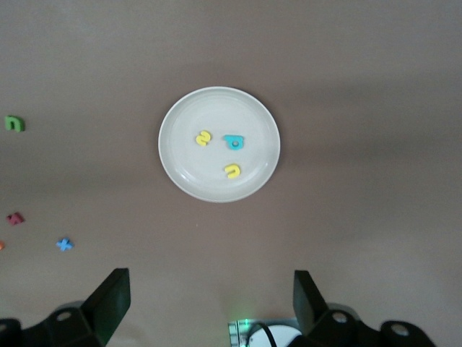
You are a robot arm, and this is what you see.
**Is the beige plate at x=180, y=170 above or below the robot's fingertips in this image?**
above

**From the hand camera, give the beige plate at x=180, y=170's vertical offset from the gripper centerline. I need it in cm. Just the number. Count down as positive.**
-2.9

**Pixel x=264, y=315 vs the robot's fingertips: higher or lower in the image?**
lower

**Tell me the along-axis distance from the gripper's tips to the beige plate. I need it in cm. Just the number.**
33.0

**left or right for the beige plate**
left

